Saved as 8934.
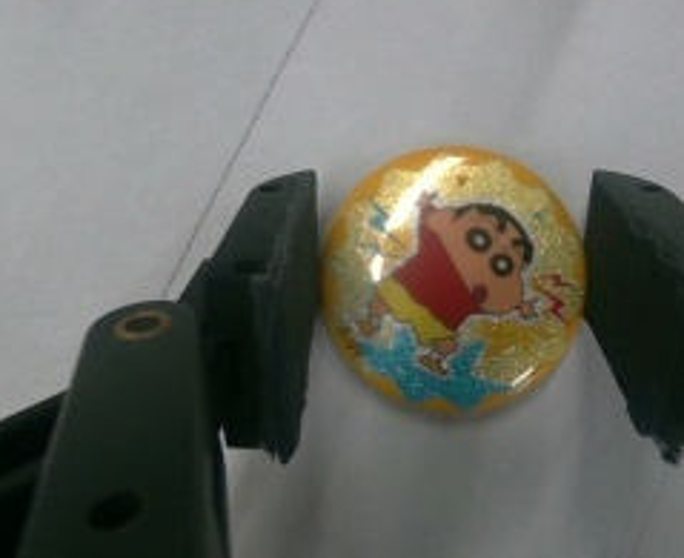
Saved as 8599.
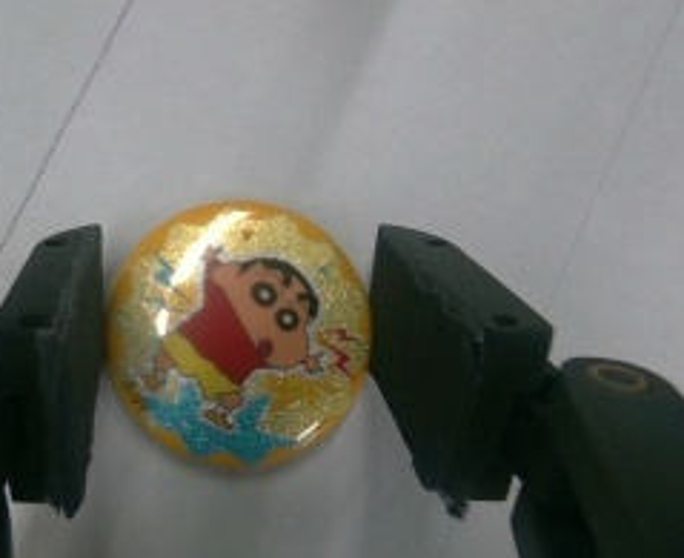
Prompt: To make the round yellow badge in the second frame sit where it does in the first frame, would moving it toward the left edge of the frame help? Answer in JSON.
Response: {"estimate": "no"}

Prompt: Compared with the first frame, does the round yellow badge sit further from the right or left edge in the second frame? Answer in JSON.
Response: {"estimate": "right"}

